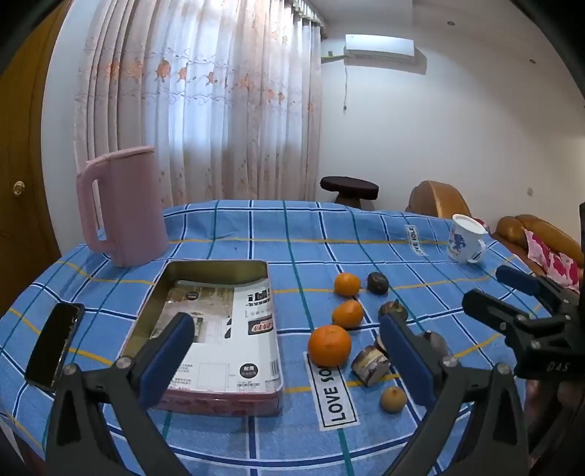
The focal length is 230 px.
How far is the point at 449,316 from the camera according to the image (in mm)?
273

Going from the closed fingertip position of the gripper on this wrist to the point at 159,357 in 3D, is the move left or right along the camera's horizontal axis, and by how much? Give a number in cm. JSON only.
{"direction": "left", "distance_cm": 4.9}

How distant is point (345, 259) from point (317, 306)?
0.493 ft

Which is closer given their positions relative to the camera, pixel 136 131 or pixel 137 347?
pixel 137 347

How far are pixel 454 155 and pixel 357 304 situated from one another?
8.778 ft

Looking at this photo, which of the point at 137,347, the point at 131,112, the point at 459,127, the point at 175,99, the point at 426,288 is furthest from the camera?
the point at 459,127

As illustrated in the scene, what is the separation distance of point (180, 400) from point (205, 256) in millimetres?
291

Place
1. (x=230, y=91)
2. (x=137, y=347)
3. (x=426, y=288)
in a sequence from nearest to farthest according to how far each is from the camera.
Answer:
(x=137, y=347), (x=426, y=288), (x=230, y=91)

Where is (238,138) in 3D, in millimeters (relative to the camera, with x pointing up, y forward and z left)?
(744, 1341, 316)

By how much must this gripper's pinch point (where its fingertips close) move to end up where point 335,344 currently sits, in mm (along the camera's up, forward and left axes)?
(-58, 76, -49)

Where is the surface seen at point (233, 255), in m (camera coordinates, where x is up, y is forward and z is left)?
(-0.010, 0.412, 0.098)

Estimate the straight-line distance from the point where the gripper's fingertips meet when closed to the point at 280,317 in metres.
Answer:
0.16

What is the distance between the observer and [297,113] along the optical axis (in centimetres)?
189.6

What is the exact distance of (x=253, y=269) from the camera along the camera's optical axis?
0.32 metres

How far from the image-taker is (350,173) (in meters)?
2.49

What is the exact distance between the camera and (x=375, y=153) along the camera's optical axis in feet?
7.45

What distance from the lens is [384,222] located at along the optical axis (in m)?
0.49

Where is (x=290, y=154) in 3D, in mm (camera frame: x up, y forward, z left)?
(934, 2038, -41)

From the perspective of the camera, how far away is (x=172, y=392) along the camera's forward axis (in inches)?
5.32

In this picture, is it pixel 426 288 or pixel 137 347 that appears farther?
pixel 426 288

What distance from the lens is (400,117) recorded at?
1955 mm

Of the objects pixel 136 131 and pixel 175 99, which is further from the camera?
pixel 175 99

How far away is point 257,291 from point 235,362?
0.391 ft

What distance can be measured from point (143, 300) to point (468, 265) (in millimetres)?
674

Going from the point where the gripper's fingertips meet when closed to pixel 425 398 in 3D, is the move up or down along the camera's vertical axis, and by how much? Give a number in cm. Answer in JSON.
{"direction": "down", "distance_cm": 1.9}

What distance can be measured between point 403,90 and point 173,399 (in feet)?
9.53

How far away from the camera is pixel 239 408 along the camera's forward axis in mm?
149
